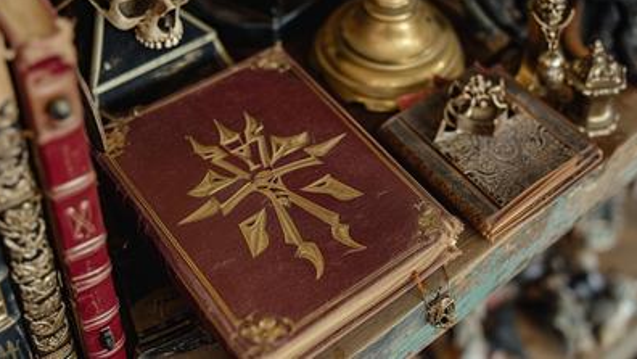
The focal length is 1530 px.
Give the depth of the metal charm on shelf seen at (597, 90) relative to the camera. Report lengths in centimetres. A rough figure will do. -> about 90 centimetres
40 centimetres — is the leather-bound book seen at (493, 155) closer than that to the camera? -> no
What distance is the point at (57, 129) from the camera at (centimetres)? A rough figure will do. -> about 71 centimetres
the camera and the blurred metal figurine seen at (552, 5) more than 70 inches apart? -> no
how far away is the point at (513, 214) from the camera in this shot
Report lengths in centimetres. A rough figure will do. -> about 85 centimetres
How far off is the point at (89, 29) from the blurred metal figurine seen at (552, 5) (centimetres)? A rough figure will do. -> about 27 centimetres
